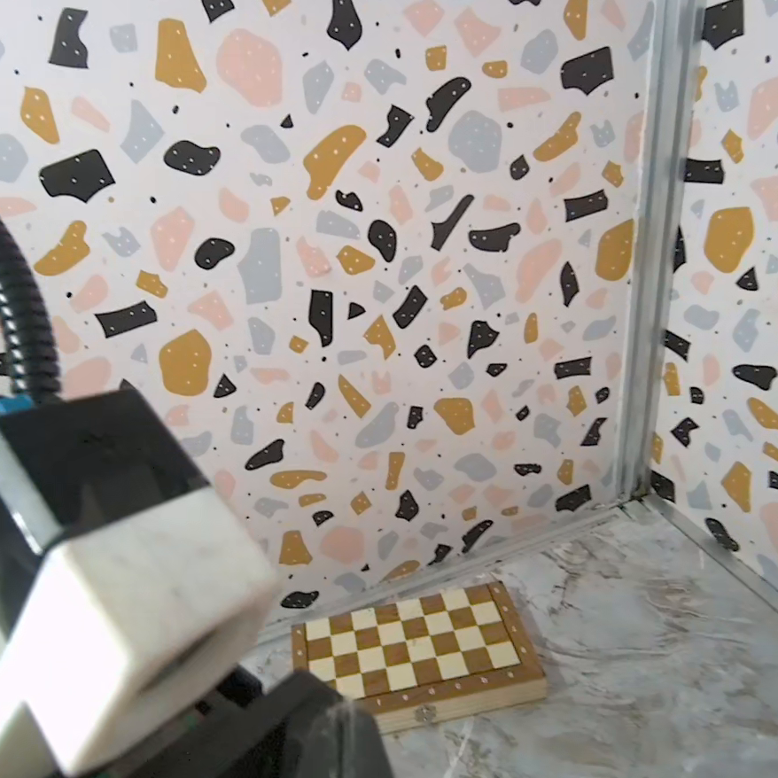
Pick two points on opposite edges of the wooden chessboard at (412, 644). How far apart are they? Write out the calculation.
Actual size ≈ 12.0 cm
Opposite edges: (403, 600), (430, 722)
Size in the image = √((430 - 403)² + (722 - 600)²) = 125 px
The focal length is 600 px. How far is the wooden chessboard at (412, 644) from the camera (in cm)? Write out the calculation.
Distance = focal length × actual size / size in the image = 600 × 12.0 / 125 = 57.6 cm
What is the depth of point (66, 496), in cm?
8.1
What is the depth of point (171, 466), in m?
0.093
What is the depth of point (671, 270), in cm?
68.6
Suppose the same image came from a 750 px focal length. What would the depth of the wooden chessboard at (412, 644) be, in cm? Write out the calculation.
Distance = focal length × actual size / size in the image = 750 × 12.0 / 125 = 72.0 cm
